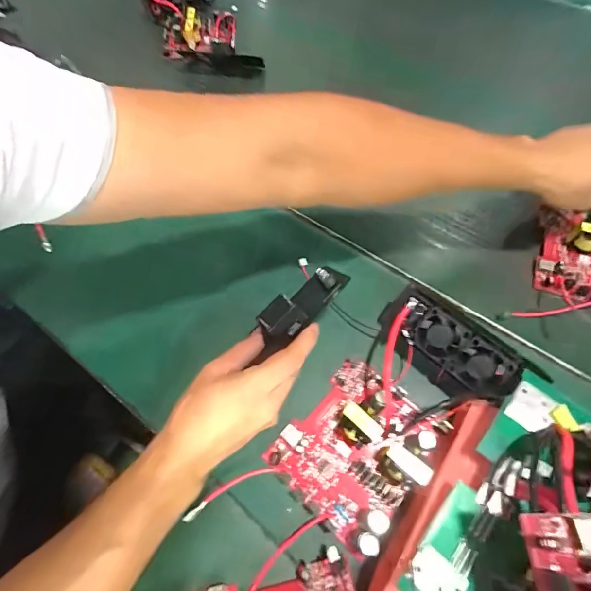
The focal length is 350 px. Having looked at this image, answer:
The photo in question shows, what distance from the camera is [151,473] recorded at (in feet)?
0.84

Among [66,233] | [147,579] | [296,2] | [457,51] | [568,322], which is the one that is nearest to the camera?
[147,579]

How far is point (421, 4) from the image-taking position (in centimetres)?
87.5

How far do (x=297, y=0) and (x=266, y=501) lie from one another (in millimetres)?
1271

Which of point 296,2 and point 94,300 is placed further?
point 296,2

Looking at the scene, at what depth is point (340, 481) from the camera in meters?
0.30

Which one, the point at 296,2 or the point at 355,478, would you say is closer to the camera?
the point at 355,478

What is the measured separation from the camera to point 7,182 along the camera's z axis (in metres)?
0.18

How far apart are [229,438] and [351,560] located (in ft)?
0.44

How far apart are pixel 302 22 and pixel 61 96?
118.4 cm

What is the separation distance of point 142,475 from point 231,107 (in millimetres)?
273

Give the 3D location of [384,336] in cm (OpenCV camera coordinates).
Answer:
(9.0, 4.1, 35.5)

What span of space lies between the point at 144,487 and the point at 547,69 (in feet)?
3.94

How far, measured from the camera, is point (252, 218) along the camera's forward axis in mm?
425

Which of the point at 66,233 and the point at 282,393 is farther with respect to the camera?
the point at 66,233

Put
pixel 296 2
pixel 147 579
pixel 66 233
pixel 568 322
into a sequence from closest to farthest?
pixel 147 579
pixel 66 233
pixel 568 322
pixel 296 2

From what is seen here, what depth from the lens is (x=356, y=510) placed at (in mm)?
286

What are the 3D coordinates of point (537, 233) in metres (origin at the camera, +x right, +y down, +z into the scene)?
(0.300, -0.077, 0.433)

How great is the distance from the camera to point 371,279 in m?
0.40

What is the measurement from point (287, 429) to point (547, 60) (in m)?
1.10

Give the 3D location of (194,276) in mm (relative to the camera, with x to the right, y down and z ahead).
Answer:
(-127, -24, 439)

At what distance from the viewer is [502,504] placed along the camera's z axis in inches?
9.34

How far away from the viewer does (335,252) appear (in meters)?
0.41
